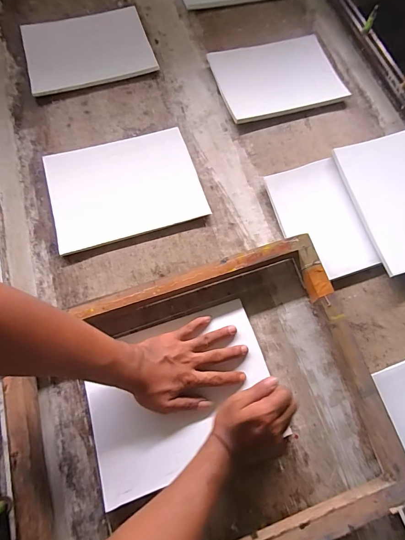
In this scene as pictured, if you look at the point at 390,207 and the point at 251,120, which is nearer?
the point at 390,207

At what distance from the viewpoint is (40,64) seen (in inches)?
28.28

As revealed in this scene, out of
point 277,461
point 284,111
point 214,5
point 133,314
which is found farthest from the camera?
point 214,5

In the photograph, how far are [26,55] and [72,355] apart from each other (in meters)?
0.668

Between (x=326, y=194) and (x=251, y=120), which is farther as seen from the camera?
(x=251, y=120)

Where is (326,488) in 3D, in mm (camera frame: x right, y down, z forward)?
(182, 308, 509)

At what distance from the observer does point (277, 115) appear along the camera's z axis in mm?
682

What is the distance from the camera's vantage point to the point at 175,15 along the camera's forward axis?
771 millimetres

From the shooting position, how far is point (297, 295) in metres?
0.592

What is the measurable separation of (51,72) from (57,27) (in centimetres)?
12.6

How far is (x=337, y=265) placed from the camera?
58.9 centimetres

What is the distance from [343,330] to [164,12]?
0.811m

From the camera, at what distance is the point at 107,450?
523 millimetres

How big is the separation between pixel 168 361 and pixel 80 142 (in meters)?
0.458

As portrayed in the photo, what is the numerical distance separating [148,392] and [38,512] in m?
0.185

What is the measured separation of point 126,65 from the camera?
724 millimetres

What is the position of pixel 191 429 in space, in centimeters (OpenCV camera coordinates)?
(-1.0, 22.8, 53.6)

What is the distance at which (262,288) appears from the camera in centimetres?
60.0

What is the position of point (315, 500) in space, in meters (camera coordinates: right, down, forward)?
(0.165, 0.320, 0.505)

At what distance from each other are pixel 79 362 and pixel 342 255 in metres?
0.445

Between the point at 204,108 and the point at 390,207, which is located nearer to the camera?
the point at 390,207

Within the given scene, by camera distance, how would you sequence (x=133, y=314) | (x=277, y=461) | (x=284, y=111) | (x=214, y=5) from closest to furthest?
(x=277, y=461)
(x=133, y=314)
(x=284, y=111)
(x=214, y=5)

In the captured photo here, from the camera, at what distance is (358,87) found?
27.49 inches
